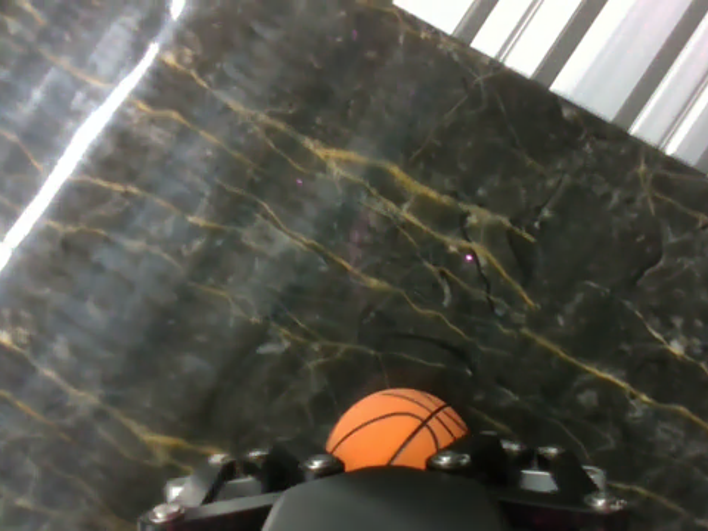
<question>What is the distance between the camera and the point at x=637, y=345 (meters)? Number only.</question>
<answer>0.279</answer>
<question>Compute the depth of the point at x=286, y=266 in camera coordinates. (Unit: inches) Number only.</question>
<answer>11.7</answer>
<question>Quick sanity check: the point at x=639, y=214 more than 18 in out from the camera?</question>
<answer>Nope</answer>
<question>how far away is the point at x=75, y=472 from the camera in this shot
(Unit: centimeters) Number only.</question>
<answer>30.5</answer>
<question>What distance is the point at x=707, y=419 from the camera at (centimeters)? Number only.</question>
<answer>27.5</answer>
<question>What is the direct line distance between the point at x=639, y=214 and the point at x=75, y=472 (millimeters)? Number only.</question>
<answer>271</answer>
